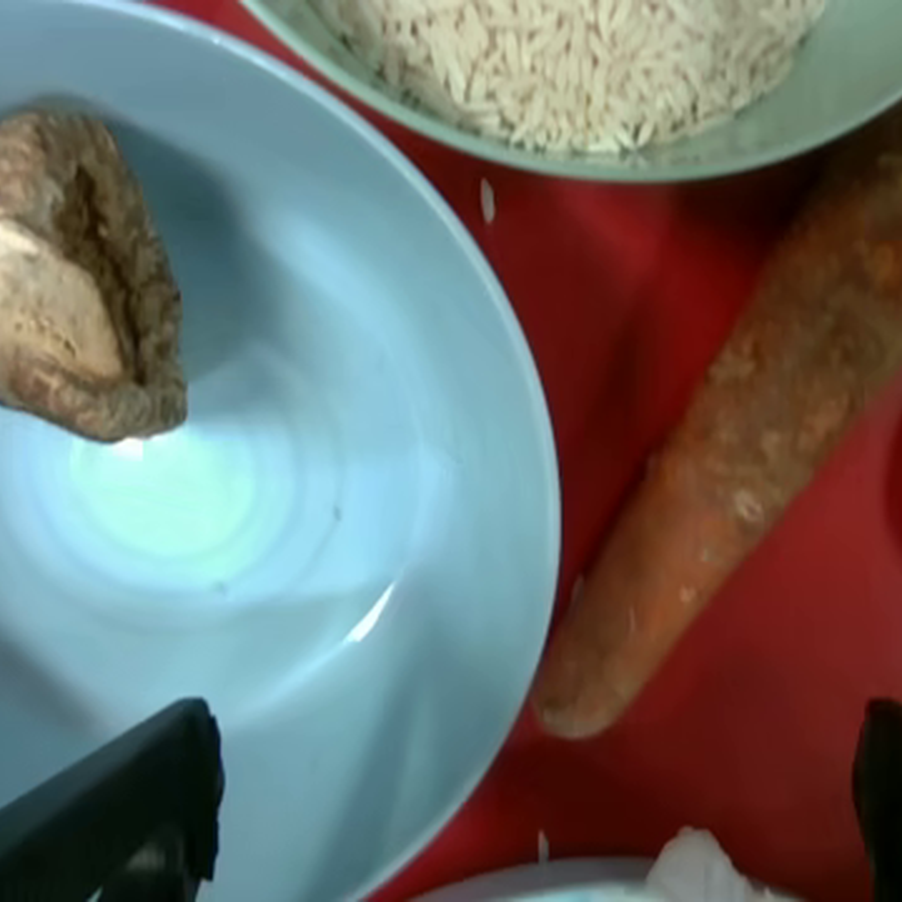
tip-to-rice offset: right 4 mm, up 70 mm, forward 63 mm
fingertip approach distance the bowl seen at (18, 580): 42 mm
L/R of the bowl seen at (18, 580) w.r.t. gripper: left
